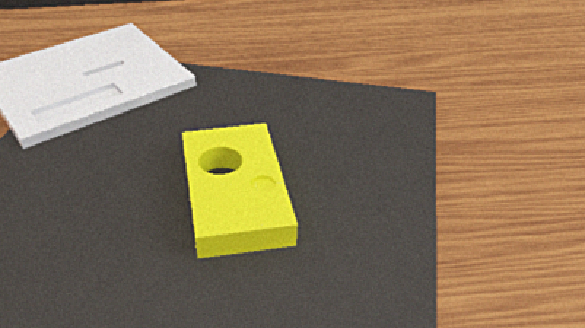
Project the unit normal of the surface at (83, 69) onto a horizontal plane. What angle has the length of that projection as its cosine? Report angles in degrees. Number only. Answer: 87
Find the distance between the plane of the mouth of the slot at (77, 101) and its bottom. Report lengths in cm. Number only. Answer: 0.5
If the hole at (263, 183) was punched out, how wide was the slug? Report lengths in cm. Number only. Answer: 1.6
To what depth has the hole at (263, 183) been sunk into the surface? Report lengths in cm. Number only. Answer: 0.3
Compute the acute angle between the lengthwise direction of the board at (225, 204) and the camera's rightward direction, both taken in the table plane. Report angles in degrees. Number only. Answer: 77
